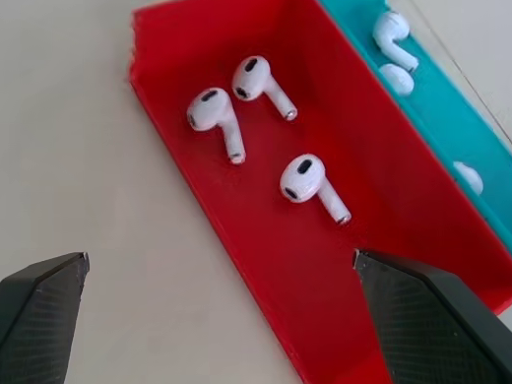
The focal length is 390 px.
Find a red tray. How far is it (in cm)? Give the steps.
Pixel: (270, 242)
Opposite edges: (220, 236), (395, 104)
Size in the image = √((395 − 220)² + (236 − 104)²) = 219 px
Real size ≈ 11.4 cm
Depth = focal length × real size / size in the image = 390 × 11.4 / 219 = 20.3 cm
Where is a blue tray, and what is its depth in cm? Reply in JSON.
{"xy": [442, 110], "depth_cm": 26.3}
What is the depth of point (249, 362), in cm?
18.1
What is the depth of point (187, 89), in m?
0.23
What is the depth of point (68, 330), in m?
0.09
